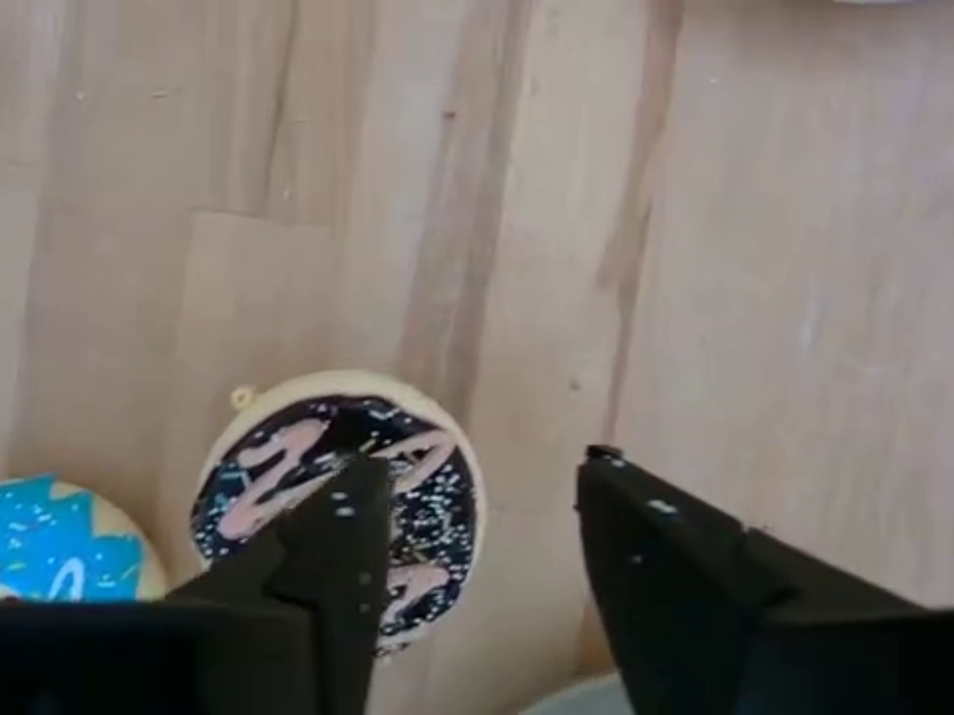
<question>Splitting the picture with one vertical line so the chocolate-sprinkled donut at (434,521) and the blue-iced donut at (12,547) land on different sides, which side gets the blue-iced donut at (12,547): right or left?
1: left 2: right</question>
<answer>1</answer>
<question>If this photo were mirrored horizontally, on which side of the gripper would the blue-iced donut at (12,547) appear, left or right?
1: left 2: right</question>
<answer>2</answer>
